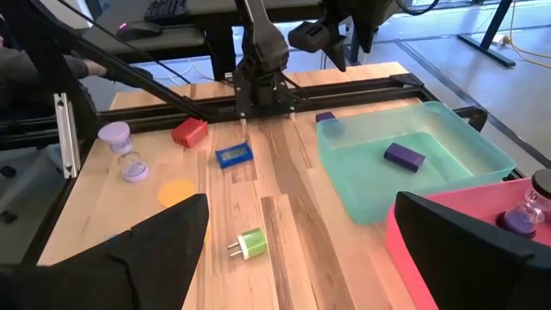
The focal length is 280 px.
Prompt: Who's closer to the camera, the spot at pixel (165, 149) or the spot at pixel (43, 157)?
Response: Pretty sure it's the spot at pixel (165, 149).

Prompt: What's the range from the camera to the spot at pixel (219, 284)?
Response: That's 355 millimetres.

Prompt: Less than 1000 millimetres between the lens and the spot at pixel (15, 139)?
Response: yes

Prompt: Which is closest to the camera between the spot at pixel (415, 97) and the spot at pixel (32, 182)?
Response: Pretty sure it's the spot at pixel (415, 97).

Prompt: does the spot at pixel (367, 59) sit further than 5700 millimetres away from the lens
Response: no

